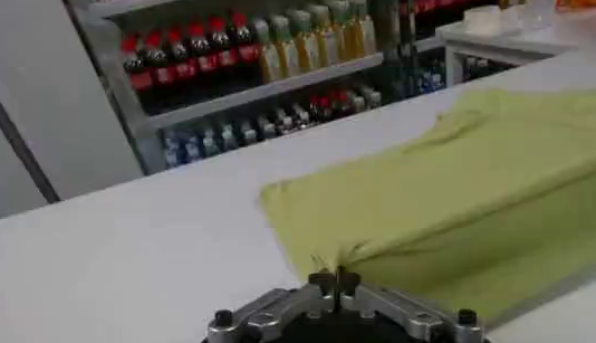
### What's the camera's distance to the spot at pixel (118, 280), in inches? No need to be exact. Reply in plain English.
The camera sees the spot at pixel (118, 280) at a depth of 15 inches.

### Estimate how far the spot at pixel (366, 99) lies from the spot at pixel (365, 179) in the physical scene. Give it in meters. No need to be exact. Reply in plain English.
The straight-line distance between the spot at pixel (365, 179) and the spot at pixel (366, 99) is 1.11 meters.

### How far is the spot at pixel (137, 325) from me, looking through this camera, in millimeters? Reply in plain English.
The estimated depth of the spot at pixel (137, 325) from the camera is 326 millimeters.

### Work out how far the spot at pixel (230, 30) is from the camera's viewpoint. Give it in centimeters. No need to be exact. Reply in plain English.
The estimated depth of the spot at pixel (230, 30) from the camera is 127 centimeters.

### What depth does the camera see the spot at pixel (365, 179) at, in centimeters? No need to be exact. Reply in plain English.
Seen from the camera, the spot at pixel (365, 179) lies at a depth of 45 centimeters.

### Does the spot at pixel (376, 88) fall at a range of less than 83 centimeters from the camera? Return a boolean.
false

